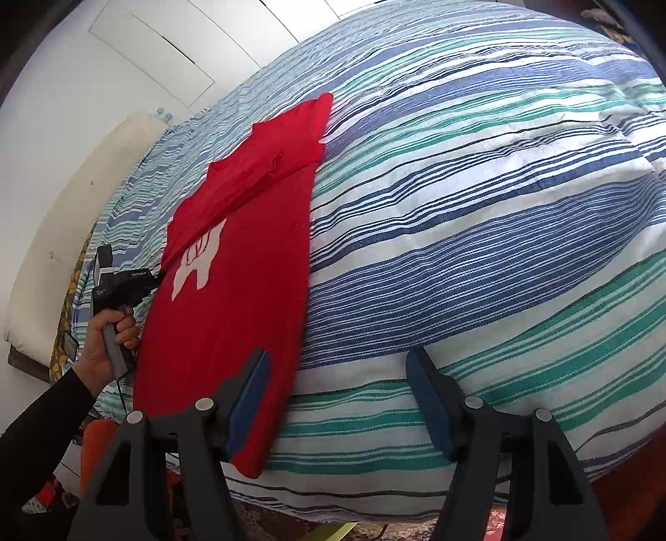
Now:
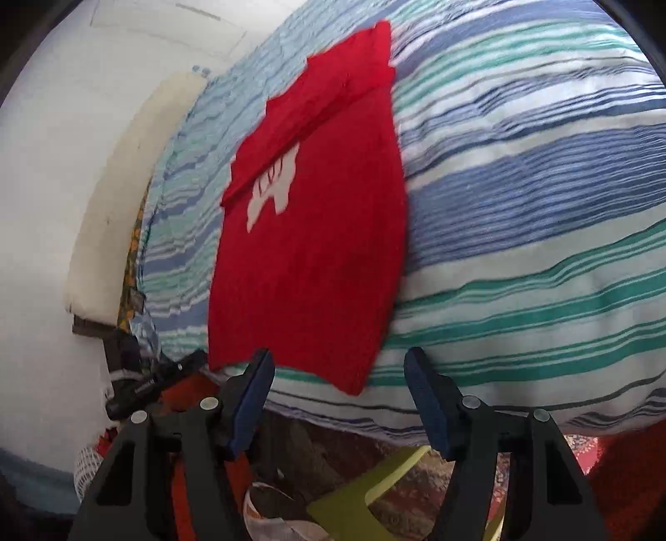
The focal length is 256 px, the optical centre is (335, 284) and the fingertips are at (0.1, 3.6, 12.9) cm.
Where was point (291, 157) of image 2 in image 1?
[217, 231]
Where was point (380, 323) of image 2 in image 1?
[273, 414]
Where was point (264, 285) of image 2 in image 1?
[181, 360]
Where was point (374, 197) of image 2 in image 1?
[282, 287]
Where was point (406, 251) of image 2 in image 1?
[303, 347]
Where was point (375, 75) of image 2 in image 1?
[306, 153]
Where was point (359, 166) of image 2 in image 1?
[273, 251]
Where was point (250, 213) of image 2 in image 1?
[176, 282]
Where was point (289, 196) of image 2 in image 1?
[210, 273]
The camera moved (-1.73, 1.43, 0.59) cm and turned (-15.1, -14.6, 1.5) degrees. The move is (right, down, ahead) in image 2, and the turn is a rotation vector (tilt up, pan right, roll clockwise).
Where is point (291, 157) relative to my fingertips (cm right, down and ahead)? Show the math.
Same point in image 1: (217, 231)
Lens distortion: too large to triangulate
Depth by eye ≈ 24.1 cm
Right of the camera ≈ -4.6 cm
Down from the camera ≈ -13.3 cm
From the fingertips = (right, down, depth) - fingertips = (-4.6, -13.3, 24.1) - (0.1, 3.6, 12.9) = (-4.7, -16.9, 11.2) cm
Between the fingers? no
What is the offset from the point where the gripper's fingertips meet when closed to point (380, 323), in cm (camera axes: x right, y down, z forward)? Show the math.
Same point in image 1: (273, 414)
Lens distortion: too large to triangulate
Depth by eye ≈ 12.7 cm
Right of the camera = (x - centre x) * depth / focal length = (380 - 335) * 12.7 / 256 = 2.2 cm
Down from the camera = (y - centre y) * depth / focal length = (323 - 284) * 12.7 / 256 = 1.9 cm
From the fingertips = (right, down, depth) - fingertips = (2.2, 1.9, 12.7) - (0.1, 3.6, 12.9) = (2.1, -1.7, -0.2) cm
Between the fingers? maybe
